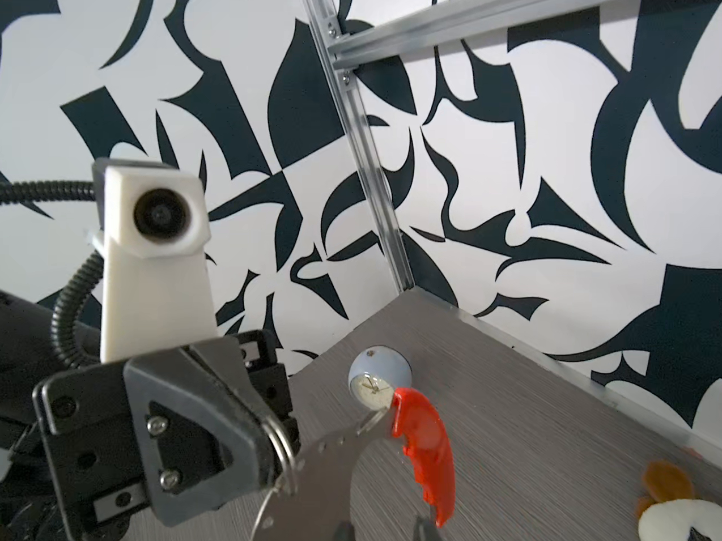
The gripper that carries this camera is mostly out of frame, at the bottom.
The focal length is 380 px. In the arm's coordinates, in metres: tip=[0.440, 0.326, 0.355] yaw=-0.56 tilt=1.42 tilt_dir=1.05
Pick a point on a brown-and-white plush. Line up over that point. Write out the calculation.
Brown-and-white plush: at (692, 536)
Going straight down, the gripper lands: below the image
Error right in the image: about 0.184 m
Error up in the image: about 0.112 m
Image right, in the arm's axes = (cos(yaw), sin(yaw)) = (cos(-0.56), sin(-0.56)) = (0.847, -0.531)
Image up, in the arm's axes = (-sin(yaw), cos(yaw)) = (0.531, 0.847)
Move = error right * image right + error up * image up = 0.184 * (0.847, -0.531) + 0.112 * (0.531, 0.847) = (0.215, -0.003) m
Target = tip + move = (0.440, 0.326) + (0.215, -0.003) = (0.655, 0.323) m
Distance to move = sqrt(0.215^2 + (-0.003)^2) = 0.215 m
Lined up before moving (within 0.02 m)? 0.215 >= 0.02, so no
